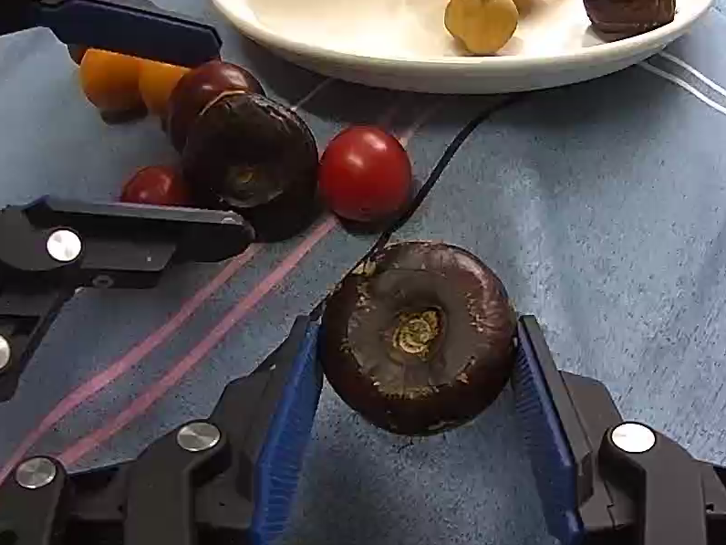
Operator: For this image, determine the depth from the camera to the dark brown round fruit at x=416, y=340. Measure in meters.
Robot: 0.110
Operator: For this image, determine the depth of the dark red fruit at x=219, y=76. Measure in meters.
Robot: 0.167
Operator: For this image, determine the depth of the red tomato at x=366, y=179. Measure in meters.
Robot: 0.165
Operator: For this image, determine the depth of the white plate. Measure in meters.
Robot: 0.242
